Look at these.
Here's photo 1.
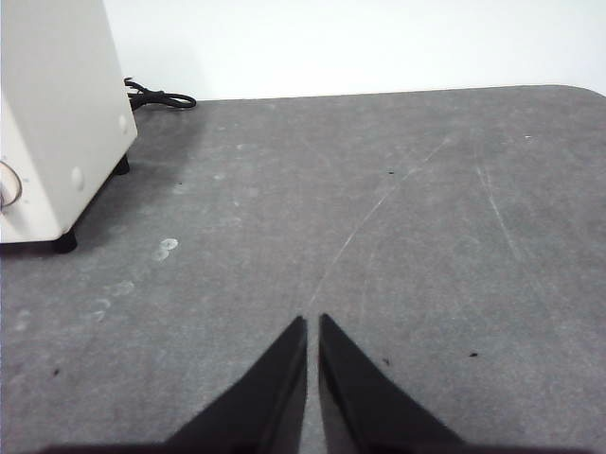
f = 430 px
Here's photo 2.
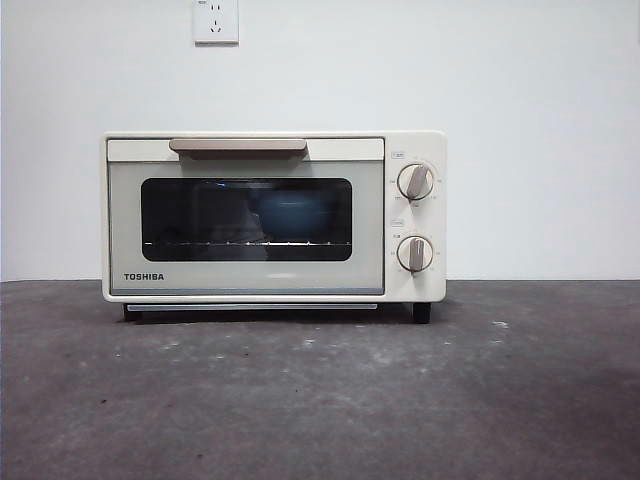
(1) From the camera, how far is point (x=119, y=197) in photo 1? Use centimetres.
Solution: I'd say 43 centimetres.
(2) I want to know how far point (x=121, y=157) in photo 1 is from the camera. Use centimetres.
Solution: 44 centimetres from the camera.
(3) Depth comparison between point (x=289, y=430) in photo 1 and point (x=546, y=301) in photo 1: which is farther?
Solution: Point (x=546, y=301) in photo 1 lies farther out.
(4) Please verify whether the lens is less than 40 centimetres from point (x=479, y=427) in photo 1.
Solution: yes
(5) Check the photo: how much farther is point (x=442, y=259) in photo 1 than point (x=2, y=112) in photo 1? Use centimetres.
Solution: Roughly 7 centimetres.
